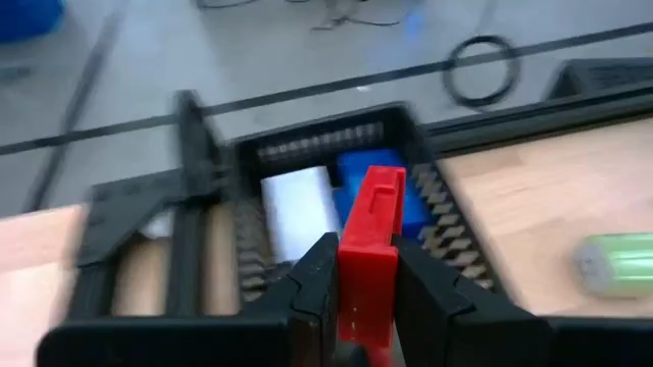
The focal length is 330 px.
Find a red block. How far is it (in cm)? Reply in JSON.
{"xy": [368, 258], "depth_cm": 8.5}
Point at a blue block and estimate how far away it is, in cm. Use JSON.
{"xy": [354, 161], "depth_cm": 20.1}
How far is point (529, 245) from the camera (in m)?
0.196
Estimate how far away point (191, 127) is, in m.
0.223
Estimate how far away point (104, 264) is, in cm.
19.2
